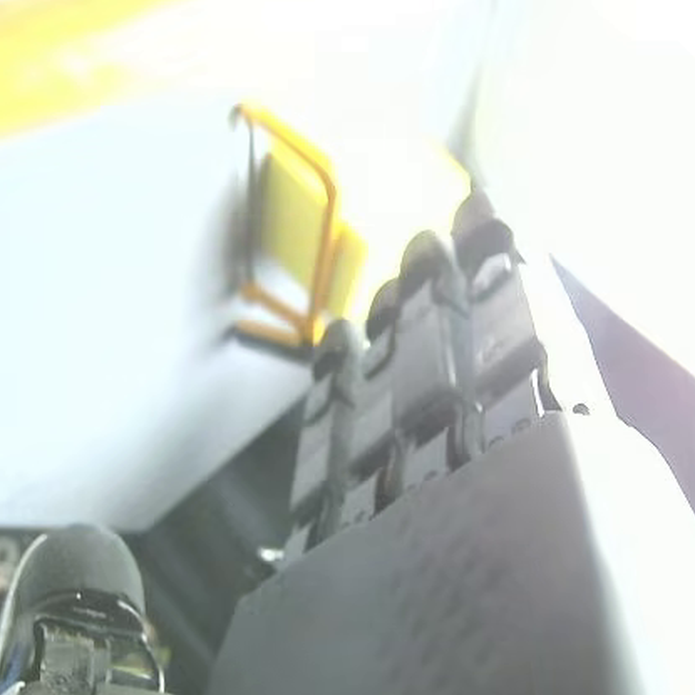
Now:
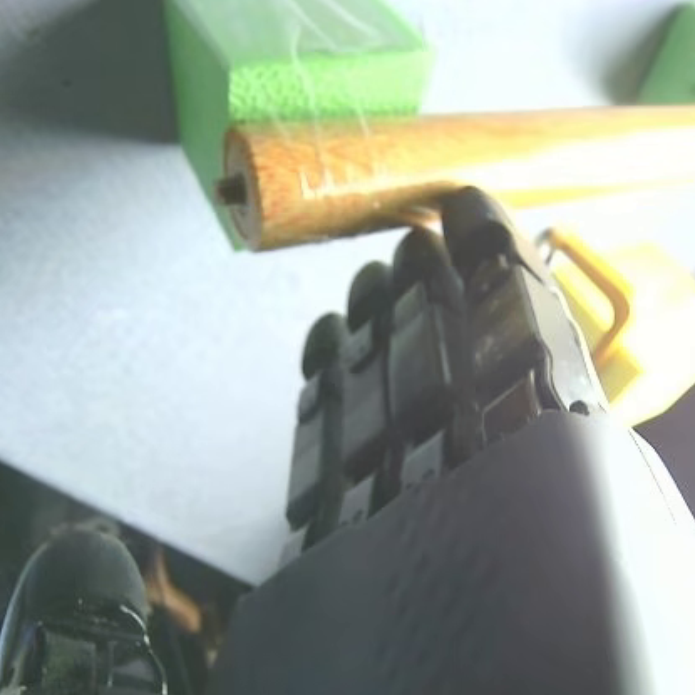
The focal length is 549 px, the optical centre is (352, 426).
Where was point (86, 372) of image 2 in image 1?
out of view
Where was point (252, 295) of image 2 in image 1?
out of view
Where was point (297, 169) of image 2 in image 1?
out of view
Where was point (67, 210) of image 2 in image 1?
out of view
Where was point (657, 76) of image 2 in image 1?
out of view
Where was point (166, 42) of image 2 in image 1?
out of view
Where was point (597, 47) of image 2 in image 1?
out of view
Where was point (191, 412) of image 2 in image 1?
out of view
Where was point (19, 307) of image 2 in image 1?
out of view
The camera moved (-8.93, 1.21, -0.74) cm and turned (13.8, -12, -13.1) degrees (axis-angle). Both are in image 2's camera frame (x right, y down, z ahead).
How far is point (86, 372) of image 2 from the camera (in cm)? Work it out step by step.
Same point in image 1: out of view, so can't triangulate
Depth ≈ 27.0 cm
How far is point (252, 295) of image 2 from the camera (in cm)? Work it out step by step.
Same point in image 1: out of view, so can't triangulate
Depth ≈ 27.9 cm
